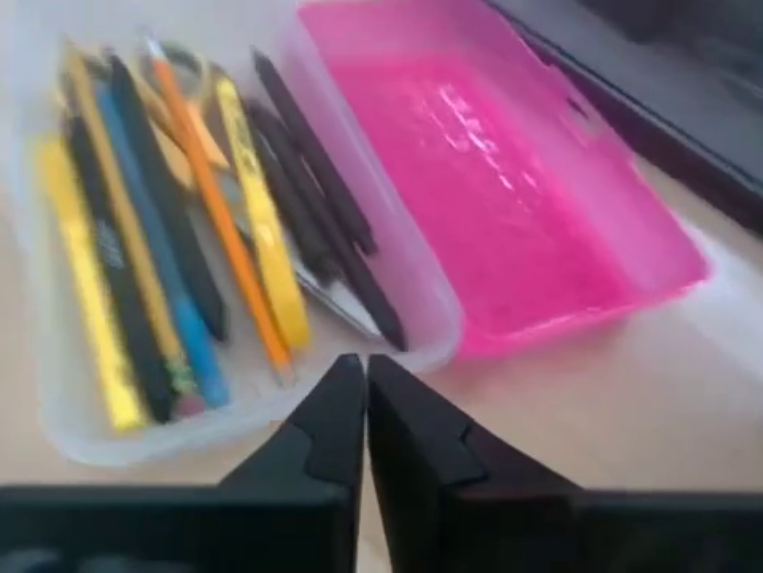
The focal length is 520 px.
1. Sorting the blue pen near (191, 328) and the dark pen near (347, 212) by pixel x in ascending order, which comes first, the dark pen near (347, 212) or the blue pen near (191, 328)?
the blue pen
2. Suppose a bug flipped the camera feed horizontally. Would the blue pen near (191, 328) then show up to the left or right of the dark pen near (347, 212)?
right
